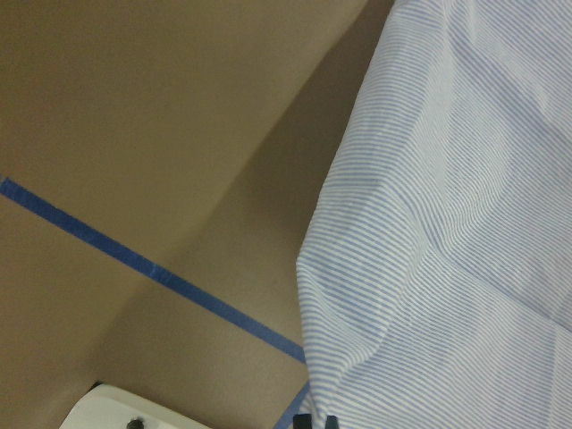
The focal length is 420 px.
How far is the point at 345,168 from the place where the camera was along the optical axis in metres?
0.23

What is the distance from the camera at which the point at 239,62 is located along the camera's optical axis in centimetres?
23.7

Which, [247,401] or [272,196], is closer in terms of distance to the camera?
[272,196]

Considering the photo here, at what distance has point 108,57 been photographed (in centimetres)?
22.2

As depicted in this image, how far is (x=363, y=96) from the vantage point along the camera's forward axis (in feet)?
0.79

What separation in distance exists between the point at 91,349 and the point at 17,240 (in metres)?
0.08

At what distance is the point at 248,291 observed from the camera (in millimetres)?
261

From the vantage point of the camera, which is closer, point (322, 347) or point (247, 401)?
point (322, 347)

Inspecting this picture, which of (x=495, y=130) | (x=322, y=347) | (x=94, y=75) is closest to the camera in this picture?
(x=322, y=347)

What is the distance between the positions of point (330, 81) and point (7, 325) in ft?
0.77

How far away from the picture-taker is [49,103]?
22.1cm

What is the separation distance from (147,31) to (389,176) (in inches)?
6.02

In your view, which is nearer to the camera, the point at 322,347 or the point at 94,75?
the point at 322,347

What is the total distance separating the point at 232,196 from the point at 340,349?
0.352 ft

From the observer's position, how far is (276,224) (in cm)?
25.8

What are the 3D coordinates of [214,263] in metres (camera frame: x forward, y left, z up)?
(0.254, 0.044, -0.028)

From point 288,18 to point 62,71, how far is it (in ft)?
0.42

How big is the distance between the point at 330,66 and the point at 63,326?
22.0 cm

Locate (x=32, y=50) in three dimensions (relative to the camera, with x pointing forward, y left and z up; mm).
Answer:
(215, 132, 87)

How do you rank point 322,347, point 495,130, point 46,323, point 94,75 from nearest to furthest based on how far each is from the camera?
point 322,347
point 94,75
point 46,323
point 495,130

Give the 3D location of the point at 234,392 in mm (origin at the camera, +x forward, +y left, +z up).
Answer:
(274, 34, -116)

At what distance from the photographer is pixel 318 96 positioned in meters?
0.25

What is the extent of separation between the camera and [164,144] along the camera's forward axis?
0.775ft
